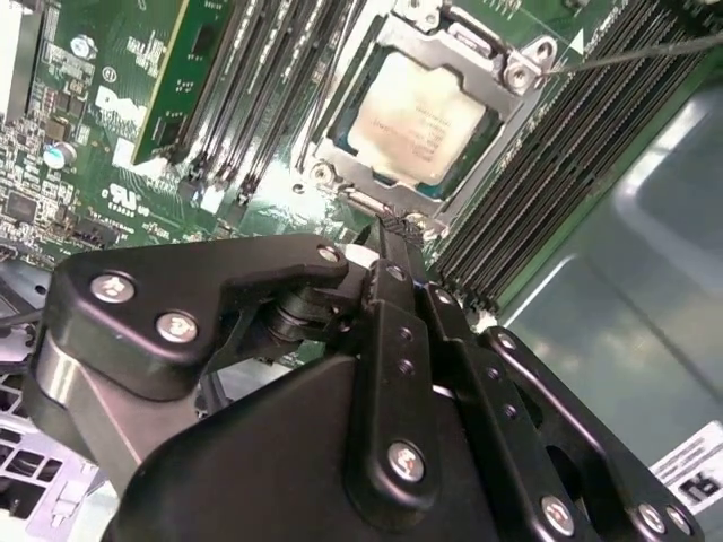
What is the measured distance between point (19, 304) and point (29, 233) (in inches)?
1.43

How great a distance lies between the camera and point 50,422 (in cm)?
7.5

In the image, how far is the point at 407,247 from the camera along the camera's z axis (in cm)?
14.9

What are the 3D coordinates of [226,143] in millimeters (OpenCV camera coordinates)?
(-53, -50, 179)

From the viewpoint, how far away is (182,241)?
8.04 inches

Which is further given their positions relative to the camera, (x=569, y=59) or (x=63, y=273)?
(x=569, y=59)

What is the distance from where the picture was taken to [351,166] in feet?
0.594

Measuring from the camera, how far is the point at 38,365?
0.071m

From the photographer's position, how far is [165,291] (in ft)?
0.242

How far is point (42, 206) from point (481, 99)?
190mm

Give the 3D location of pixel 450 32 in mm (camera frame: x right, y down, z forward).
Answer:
(32, -84, 158)

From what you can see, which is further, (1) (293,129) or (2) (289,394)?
(1) (293,129)

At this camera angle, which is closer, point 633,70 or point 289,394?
point 289,394

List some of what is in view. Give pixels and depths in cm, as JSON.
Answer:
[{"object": "green module", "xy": [171, 68], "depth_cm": 13.9}, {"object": "thin metal lever rod", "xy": [650, 51], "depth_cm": 12.4}, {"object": "cpu cover", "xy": [373, 182], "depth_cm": 18.5}]

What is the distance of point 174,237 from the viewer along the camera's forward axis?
0.204 meters

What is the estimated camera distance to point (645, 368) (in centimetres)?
14.8

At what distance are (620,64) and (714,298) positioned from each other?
9.2cm

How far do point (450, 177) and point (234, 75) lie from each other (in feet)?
0.305
